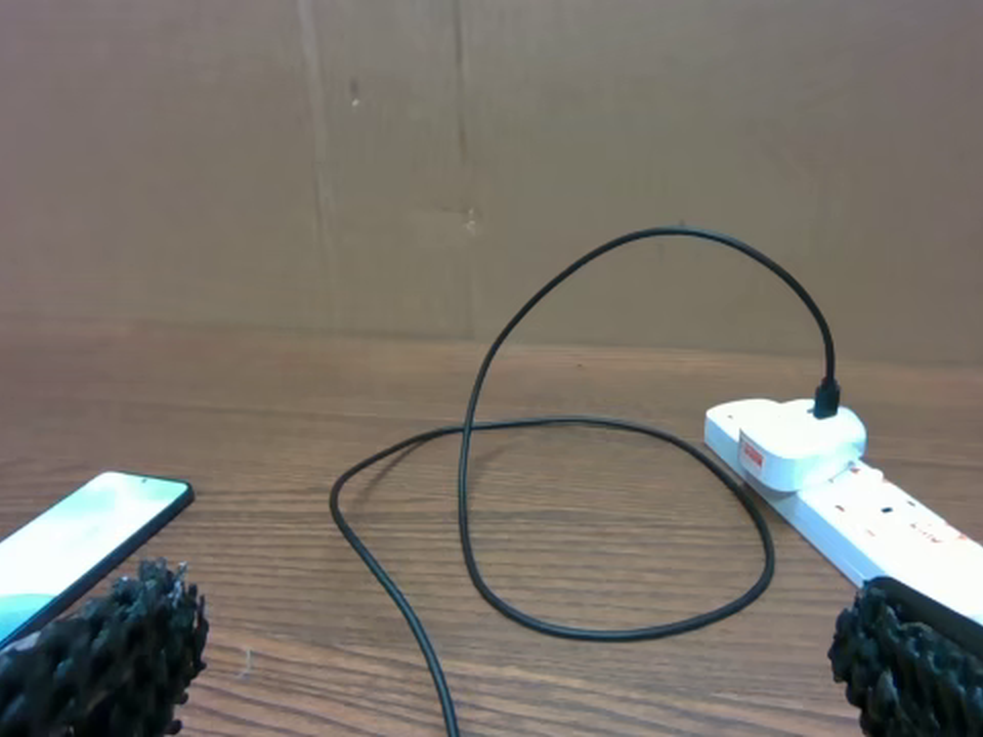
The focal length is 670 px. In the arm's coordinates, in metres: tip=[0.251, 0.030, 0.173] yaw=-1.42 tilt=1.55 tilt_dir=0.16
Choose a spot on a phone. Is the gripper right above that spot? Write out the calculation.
Phone: at (33, 574)
Going straight down, the gripper lands: below the picture
Offset right in the picture ~ -0.277 m
Offset up in the picture ~ 0.198 m
Picture right, in the arm's axes = (cos(yaw), sin(yaw)) = (cos(-1.42), sin(-1.42)) = (0.150, -0.989)
Picture up, in the arm's axes = (-sin(yaw), cos(yaw)) = (0.989, 0.150)
Move = offset right * picture right + offset up * picture up = -0.277 * (0.150, -0.989) + 0.198 * (0.989, 0.150) = (0.154, 0.304) m
Target = tip + move = (0.251, 0.030) + (0.154, 0.304) = (0.405, 0.334) m
Length of the move = sqrt(0.154**2 + 0.304**2) = 0.341 m
Lined up (within 0.02 m)? 0.341 >= 0.02, so no
